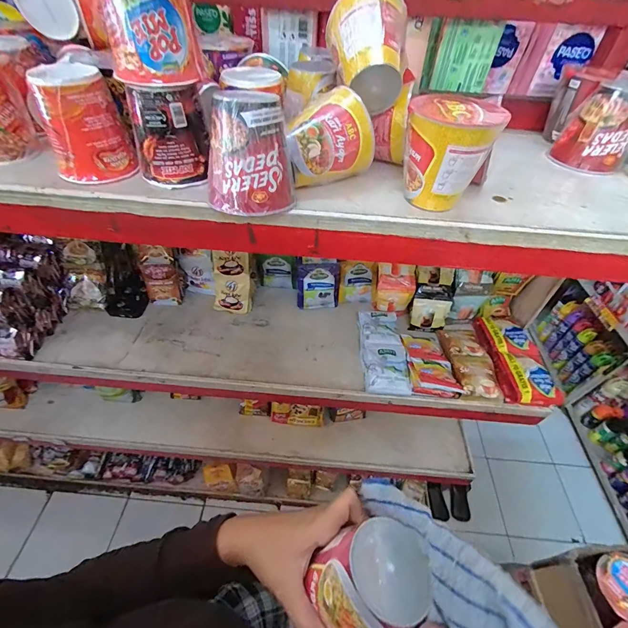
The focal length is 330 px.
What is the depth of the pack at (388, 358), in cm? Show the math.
Endpoints: (377, 311), (389, 395)
True size ≈ 18.6 cm
Size in pixels = sqrt((389 - 377)^2 + (395 - 311)^2) = 85 px
Distance from the camera = focal length * true size / size in pixels = 330 * 18.6 / 85 = 72.2 cm
